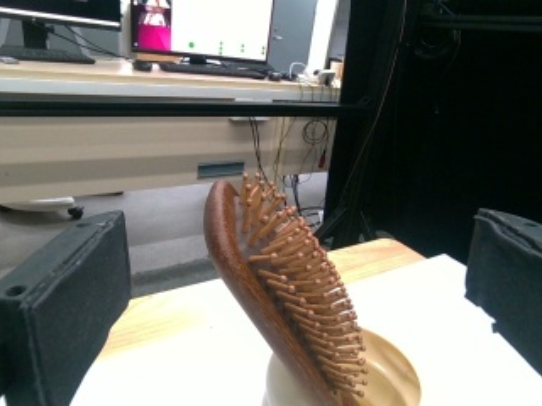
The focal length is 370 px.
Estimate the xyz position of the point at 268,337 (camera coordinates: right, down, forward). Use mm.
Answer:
(-1, 56, 154)

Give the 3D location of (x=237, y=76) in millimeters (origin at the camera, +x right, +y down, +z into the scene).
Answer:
(-137, -517, 1501)

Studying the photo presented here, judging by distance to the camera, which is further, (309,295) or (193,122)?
(193,122)

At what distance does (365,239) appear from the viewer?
1.530 metres

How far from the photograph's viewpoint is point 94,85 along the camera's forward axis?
1.102 metres

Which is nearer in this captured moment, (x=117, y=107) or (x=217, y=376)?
(x=217, y=376)

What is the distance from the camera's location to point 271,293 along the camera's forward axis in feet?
0.484

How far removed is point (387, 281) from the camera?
48.9 cm

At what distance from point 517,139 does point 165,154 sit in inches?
46.89

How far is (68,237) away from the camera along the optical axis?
0.077m

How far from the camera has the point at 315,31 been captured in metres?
4.727

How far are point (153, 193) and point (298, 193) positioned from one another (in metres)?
0.843

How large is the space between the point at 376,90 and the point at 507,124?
42.8 cm

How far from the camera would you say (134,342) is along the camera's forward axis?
0.352 m

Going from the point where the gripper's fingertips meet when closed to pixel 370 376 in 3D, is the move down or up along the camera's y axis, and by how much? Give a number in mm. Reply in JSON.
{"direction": "down", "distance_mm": 102}

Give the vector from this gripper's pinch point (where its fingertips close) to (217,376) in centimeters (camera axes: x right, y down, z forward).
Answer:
(-5.3, 14.5, 20.7)

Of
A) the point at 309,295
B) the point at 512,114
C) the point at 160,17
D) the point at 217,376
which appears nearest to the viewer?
the point at 309,295

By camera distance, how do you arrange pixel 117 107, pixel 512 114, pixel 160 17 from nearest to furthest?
pixel 117 107
pixel 512 114
pixel 160 17

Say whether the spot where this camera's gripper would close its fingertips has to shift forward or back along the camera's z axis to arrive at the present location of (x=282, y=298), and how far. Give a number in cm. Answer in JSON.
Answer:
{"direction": "forward", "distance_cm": 3.5}

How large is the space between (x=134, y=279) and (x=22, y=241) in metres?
0.558

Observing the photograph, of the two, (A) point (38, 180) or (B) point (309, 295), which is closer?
(B) point (309, 295)

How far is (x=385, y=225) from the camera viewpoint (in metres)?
1.599

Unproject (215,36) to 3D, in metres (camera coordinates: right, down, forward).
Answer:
(-0.242, -0.730, 1.597)

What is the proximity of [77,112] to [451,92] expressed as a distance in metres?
1.225

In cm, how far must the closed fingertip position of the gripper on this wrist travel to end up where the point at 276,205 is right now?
5.2

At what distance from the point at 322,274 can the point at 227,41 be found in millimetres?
1664

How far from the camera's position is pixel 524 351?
79mm
